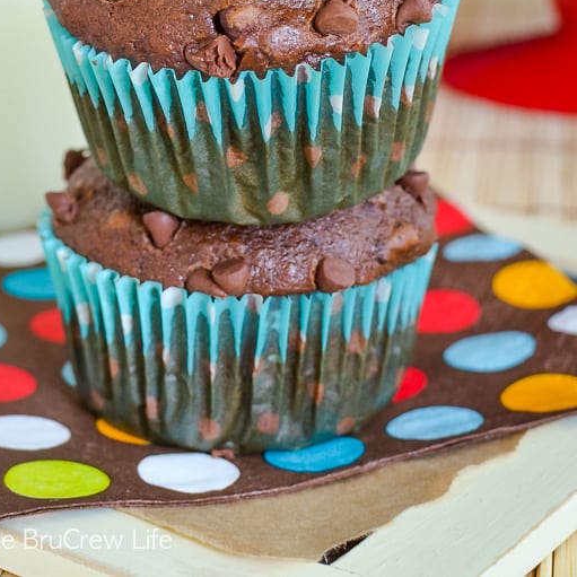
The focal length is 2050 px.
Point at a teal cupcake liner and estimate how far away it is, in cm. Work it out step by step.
Location: (263, 124)
Endpoints: (87, 138), (429, 111)
Size in the image = √((429 − 87)² + (138 − 111)²) = 343 px
Actual size ≈ 6.0 cm
Distance = focal length × actual size / size in the image = 2050 × 6.0 / 343 = 35.9 cm
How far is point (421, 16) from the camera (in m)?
0.35
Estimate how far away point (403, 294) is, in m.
0.38
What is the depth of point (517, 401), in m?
0.38
